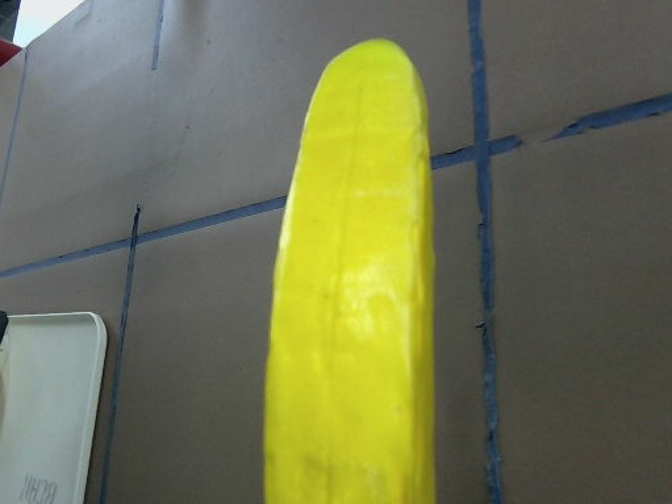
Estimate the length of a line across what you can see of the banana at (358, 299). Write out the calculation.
Real span ≈ 3.4 cm
Endpoints: (273, 300), (431, 299)
Span in the image = √((431 - 273)² + (300 - 299)²) = 158 px
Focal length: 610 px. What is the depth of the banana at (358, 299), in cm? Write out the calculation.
Distance from the camera = focal length · real span / span in the image = 610 · 3.4 / 158 = 13.1 cm
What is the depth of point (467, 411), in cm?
35.7
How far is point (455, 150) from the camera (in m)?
0.403
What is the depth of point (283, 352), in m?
0.127
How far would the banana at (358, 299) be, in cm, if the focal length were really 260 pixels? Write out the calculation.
Distance from the camera = focal length · real span / span in the image = 260 · 3.4 / 158 = 5.6 cm
